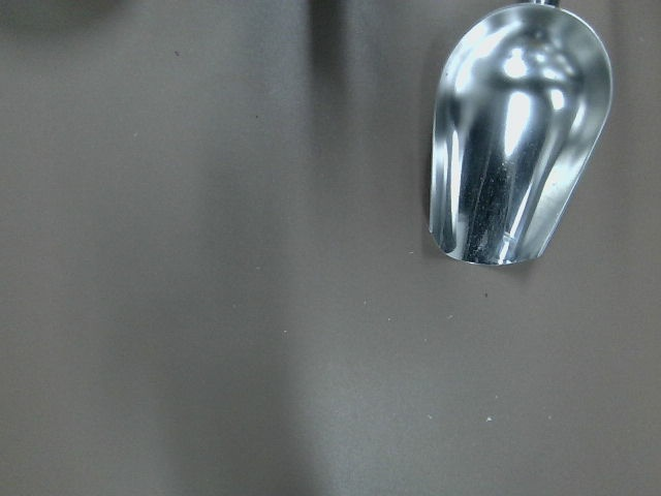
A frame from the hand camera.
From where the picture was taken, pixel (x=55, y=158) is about 12 inches away.
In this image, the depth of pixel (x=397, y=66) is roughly 12 inches.
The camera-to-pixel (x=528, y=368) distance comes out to 12 inches.
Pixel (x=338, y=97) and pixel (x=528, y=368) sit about 8 inches from each other.
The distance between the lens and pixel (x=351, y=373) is 12 inches.
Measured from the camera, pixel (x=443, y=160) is 11 inches away.
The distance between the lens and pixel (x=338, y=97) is 12 inches.
